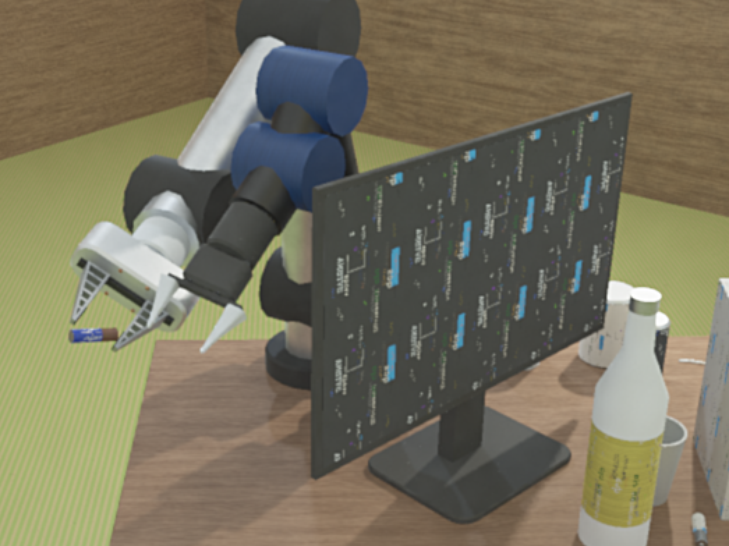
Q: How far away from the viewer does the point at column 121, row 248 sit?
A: ~4.0 feet.
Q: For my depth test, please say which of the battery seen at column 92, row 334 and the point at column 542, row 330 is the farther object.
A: The point at column 542, row 330.
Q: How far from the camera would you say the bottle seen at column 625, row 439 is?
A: ~3.9 feet.
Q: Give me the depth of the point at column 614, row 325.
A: ~5.2 feet.
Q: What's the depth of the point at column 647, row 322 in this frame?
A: ~3.8 feet.
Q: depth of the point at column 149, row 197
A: ~4.3 feet.
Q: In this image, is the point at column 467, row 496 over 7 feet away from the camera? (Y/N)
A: N.
